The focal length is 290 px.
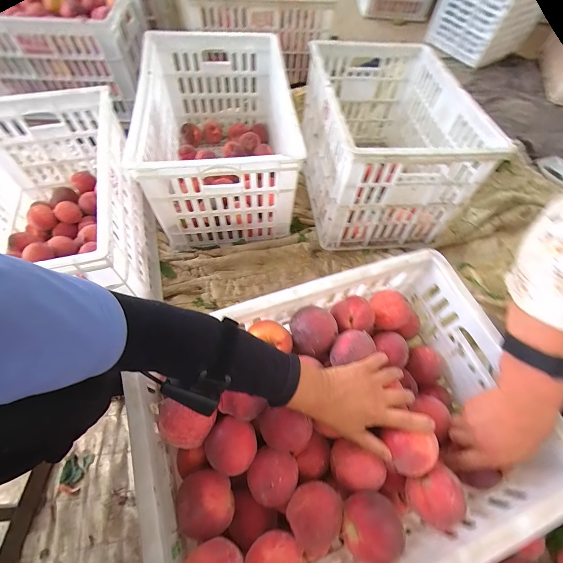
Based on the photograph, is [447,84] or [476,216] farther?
[476,216]

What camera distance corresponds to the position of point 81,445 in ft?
1.921

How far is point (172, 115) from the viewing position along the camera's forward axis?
97.2 cm

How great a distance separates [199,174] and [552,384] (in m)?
0.630

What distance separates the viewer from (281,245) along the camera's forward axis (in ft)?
2.653

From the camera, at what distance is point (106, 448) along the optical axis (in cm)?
58.3

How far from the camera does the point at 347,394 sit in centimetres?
36.5

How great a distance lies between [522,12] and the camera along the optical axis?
1099mm

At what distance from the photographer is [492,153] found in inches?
22.49

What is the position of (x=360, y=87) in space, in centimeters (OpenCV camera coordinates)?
(24.4, -59.7, 89.2)

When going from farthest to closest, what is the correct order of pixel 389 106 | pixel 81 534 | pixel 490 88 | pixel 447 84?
pixel 490 88, pixel 389 106, pixel 447 84, pixel 81 534

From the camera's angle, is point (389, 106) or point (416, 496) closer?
point (416, 496)

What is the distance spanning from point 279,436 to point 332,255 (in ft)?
1.848

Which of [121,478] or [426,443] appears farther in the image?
[121,478]

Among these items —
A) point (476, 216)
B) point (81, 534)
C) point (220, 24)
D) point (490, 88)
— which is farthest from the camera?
point (490, 88)

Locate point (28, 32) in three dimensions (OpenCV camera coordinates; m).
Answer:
(-0.643, -0.633, 0.737)

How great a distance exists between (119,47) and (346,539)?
1216mm

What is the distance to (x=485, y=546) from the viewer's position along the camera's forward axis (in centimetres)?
30.6

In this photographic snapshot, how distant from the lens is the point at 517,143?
985 millimetres

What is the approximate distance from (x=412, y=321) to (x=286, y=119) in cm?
82.4

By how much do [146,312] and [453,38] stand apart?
1.773 m

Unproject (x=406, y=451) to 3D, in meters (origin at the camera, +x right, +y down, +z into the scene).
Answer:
(0.156, 0.213, 0.363)

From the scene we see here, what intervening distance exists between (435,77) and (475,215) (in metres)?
0.396
